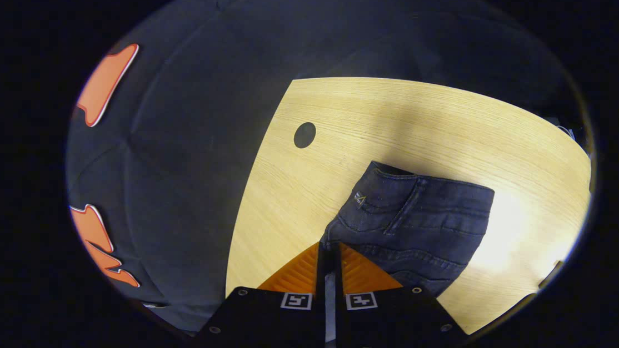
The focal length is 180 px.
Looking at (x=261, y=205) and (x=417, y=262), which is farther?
(x=261, y=205)

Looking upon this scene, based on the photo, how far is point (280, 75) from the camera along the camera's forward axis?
367 mm

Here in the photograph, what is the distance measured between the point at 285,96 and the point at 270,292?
1.460 ft

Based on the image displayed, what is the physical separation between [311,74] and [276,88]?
4.40 inches

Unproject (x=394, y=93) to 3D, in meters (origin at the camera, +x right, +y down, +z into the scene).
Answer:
(0.126, -0.138, 0.220)

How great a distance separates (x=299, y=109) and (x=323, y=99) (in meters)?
0.06

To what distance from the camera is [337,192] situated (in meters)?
0.25

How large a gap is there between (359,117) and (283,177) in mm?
188

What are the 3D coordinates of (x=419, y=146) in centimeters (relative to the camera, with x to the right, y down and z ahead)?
(13.4, -3.8, 18.5)

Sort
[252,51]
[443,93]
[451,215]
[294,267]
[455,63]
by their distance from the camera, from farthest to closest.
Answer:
[455,63] > [252,51] > [443,93] > [451,215] > [294,267]

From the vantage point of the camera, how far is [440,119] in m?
0.17

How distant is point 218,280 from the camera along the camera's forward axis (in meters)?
0.47

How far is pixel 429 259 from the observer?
130mm

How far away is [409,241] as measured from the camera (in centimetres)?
15.4

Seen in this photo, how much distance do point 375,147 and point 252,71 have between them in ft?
1.02

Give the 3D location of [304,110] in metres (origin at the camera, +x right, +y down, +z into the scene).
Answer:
(-0.012, -0.149, 0.346)

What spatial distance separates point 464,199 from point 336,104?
262 millimetres

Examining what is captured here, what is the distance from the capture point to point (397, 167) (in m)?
0.20

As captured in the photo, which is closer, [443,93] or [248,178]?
[443,93]

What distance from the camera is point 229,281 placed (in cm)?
46.7

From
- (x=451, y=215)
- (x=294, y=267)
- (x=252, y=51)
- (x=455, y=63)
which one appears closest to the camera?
(x=294, y=267)

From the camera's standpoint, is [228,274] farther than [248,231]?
Yes

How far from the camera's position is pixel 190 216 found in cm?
35.1
